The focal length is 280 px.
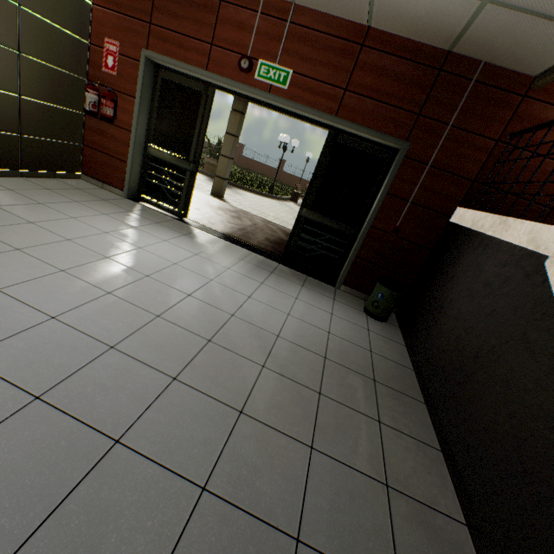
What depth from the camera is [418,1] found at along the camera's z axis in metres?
2.68

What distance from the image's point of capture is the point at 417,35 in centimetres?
321

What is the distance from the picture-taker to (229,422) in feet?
5.65

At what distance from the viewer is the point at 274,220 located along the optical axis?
10586mm

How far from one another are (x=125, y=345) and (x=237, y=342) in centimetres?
87

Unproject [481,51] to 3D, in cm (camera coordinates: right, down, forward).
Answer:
(226, -249, 306)

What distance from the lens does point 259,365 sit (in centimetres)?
227

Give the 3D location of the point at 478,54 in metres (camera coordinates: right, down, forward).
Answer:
(2.27, -2.52, 3.13)

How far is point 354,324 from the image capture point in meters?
3.56

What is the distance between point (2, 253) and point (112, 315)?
1.24 metres

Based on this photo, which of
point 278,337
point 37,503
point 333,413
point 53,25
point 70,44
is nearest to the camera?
point 37,503

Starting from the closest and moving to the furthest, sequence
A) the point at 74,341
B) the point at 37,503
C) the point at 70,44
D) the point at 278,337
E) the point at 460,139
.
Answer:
the point at 37,503 → the point at 74,341 → the point at 278,337 → the point at 460,139 → the point at 70,44

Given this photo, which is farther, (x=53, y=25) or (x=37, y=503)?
(x=53, y=25)

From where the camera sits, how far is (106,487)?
1233 mm

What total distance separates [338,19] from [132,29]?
3003mm

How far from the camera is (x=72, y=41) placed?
4.08 metres

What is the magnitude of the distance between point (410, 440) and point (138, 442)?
1898 millimetres

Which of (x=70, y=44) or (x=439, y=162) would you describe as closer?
(x=439, y=162)

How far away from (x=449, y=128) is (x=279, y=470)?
4178mm

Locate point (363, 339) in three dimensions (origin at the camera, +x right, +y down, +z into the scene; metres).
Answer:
(1.03, 0.74, 3.27)

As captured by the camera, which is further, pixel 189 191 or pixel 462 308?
pixel 189 191

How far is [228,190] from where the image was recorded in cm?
1340

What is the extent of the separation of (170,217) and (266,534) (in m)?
4.58
